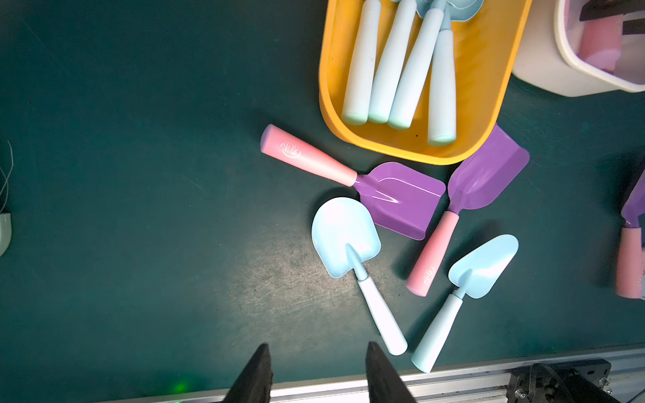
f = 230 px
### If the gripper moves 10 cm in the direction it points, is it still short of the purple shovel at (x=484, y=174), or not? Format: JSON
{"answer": true}

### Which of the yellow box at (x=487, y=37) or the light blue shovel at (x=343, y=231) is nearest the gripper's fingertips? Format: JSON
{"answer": "light blue shovel"}

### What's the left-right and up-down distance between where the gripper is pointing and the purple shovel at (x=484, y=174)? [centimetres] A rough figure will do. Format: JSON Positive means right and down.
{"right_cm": 21, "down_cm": 0}

